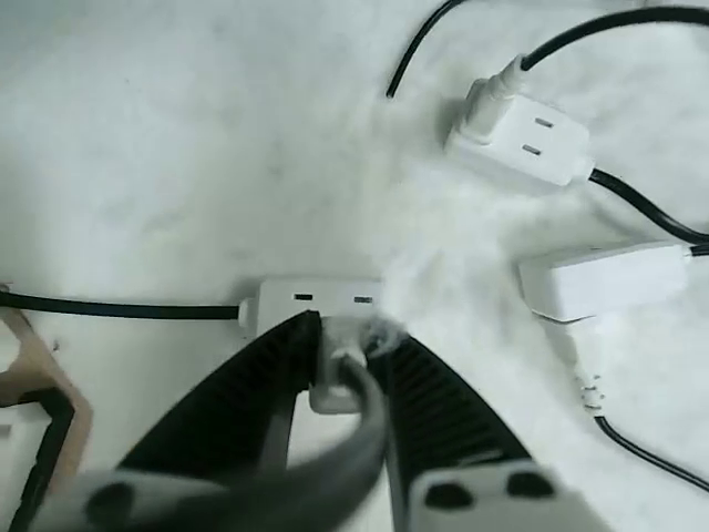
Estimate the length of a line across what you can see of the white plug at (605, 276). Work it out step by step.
Actual size ≈ 2.2 cm
Edges: (601, 251), (612, 311)
Apparent size = sqrt((612 - 601)^2 + (311 - 251)^2) = 61 px
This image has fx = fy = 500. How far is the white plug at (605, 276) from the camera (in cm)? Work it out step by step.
Distance from the camera = focal length * actual size / apparent size = 500 * 2.2 / 61 = 18.0 cm
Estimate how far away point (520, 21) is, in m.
0.23
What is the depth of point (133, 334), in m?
0.20
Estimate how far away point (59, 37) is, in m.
0.22
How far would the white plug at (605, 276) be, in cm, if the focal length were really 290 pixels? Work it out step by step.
Distance from the camera = focal length * actual size / apparent size = 290 * 2.2 / 61 = 10.5 cm
